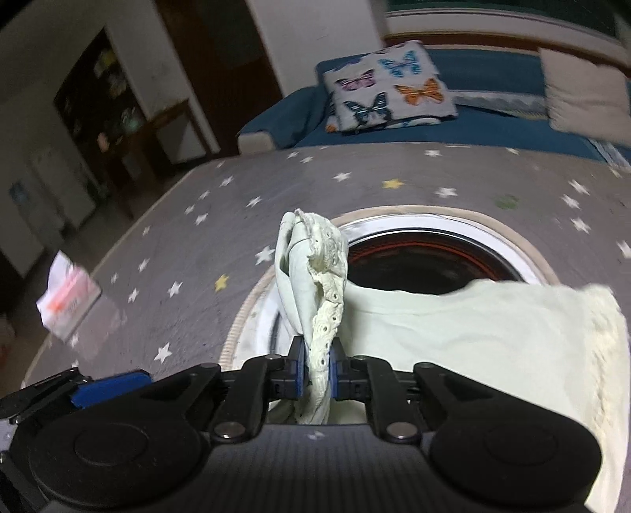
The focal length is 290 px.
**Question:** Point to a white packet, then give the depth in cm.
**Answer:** [66, 299], 35.2 cm

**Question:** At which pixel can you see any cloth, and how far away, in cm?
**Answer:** [493, 339], 19.3 cm

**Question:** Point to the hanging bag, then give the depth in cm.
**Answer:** I can't tell, because I don't see any hanging bag.

